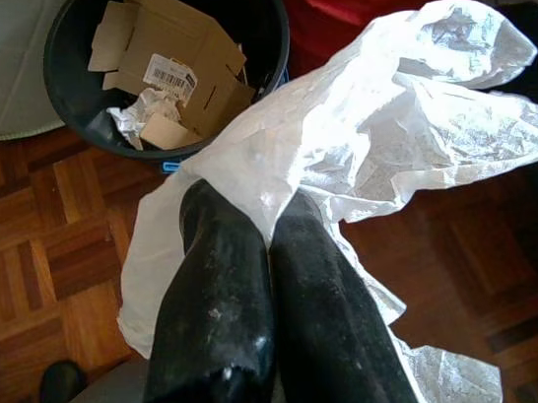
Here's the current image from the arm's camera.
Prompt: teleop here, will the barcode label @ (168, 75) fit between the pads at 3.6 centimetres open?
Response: no

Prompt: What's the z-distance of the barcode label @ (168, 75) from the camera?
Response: around 611 millimetres

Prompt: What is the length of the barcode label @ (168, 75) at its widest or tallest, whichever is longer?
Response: around 76 millimetres

